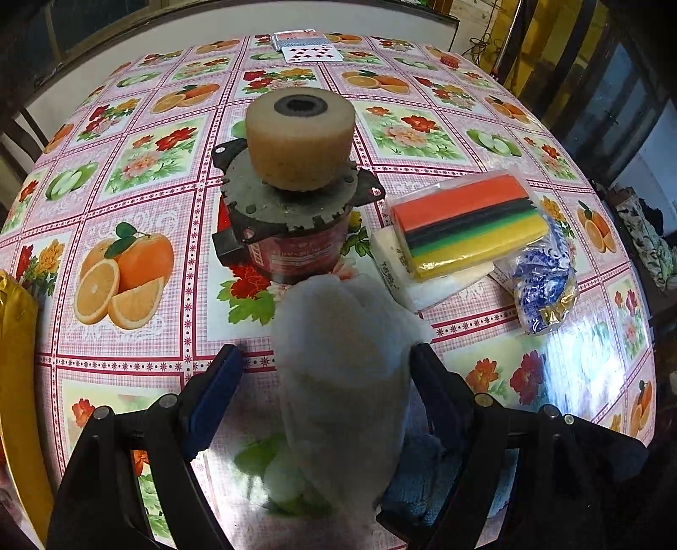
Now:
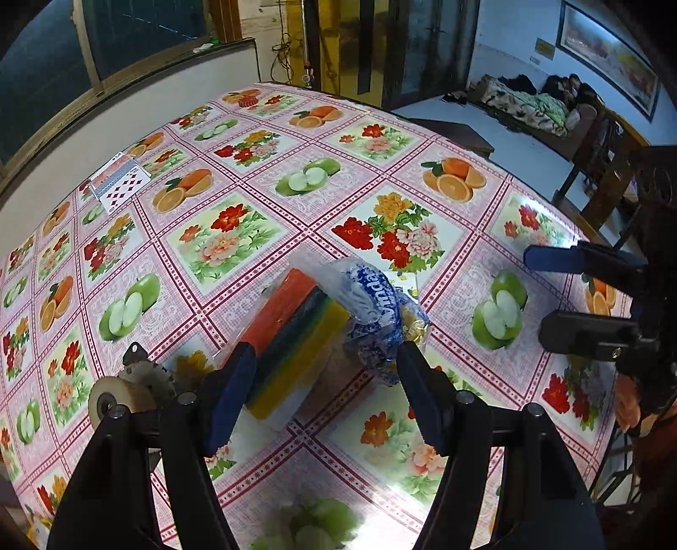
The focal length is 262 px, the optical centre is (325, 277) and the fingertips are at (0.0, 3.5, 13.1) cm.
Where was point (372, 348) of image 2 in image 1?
[539, 282]
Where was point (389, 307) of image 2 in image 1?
[566, 256]
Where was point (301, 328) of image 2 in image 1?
[492, 218]
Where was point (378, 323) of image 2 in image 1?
[557, 260]
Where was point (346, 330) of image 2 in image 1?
[527, 251]
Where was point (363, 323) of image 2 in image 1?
[545, 254]
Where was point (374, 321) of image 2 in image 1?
[555, 257]
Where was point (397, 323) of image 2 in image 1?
[567, 274]
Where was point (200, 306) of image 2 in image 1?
[371, 162]
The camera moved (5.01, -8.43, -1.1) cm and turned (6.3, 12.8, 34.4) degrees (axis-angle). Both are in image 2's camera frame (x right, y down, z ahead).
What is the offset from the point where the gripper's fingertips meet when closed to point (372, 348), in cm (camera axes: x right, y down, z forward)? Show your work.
In image 1: (539, 282)
Lens distortion: too large to triangulate
Estimated depth: about 14.4 cm
Right of the camera: about 2.7 cm
Down from the camera: about 4.0 cm
Offset = (right, down, depth) - fingertips = (2.7, 4.0, 14.4) - (0.0, 3.5, 13.1) = (2.7, 0.5, 1.3) cm
Is that point where the fingertips would close? maybe
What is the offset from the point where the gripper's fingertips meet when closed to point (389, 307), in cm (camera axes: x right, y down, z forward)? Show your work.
In image 1: (566, 256)
Lens distortion: too large to triangulate
Estimated depth: about 13.9 cm
Right of the camera = (x - centre x) * depth / focal length = (389 - 325) * 13.9 / 262 = 3.4 cm
Down from the camera = (y - centre y) * depth / focal length = (307 - 277) * 13.9 / 262 = 1.6 cm
Offset = (right, down, depth) - fingertips = (3.4, 1.6, 13.9) - (0.0, 3.5, 13.1) = (3.4, -1.9, 0.8) cm
Is that point where the fingertips would close? maybe
